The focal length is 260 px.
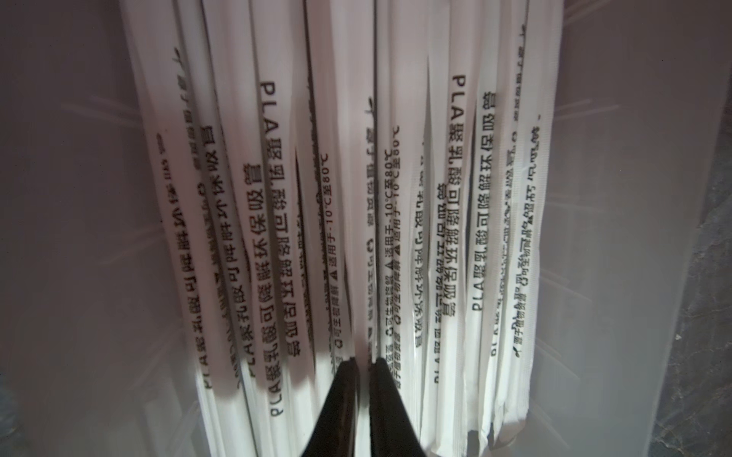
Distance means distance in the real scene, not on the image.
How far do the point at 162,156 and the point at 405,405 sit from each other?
0.412ft

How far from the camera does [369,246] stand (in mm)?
88

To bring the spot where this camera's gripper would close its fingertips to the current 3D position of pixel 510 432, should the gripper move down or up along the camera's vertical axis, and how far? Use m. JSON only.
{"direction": "down", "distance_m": 0.047}

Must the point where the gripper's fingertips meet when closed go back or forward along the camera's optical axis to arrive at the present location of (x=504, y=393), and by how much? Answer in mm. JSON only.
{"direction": "forward", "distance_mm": 26}

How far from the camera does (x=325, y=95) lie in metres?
0.08

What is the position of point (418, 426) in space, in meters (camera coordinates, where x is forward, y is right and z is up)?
(0.117, 0.026, -0.086)

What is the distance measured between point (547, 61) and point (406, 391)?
131mm

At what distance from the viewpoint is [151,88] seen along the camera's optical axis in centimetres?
7.4

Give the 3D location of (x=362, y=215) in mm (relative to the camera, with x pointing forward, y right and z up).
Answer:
(87, 0, 4)

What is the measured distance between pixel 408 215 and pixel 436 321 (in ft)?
0.14

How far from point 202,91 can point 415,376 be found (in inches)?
4.94

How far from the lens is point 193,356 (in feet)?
0.31

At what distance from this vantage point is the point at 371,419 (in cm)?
7.1

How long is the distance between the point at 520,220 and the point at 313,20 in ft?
0.33

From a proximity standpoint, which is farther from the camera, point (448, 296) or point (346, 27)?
point (448, 296)

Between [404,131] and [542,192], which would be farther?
[542,192]

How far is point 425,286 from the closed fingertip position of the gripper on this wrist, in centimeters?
3.8

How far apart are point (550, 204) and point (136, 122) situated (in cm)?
15.2

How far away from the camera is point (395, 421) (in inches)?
2.57

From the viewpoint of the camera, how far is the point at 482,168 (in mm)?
97

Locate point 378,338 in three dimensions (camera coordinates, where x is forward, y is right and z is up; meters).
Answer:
(0.105, 0.006, -0.043)

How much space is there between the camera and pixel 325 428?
0.06m

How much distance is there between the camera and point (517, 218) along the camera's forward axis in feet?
0.34

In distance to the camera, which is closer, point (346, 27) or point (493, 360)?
point (346, 27)

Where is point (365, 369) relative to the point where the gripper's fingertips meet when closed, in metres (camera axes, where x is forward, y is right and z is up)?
(0.002, 0.001, 0.000)
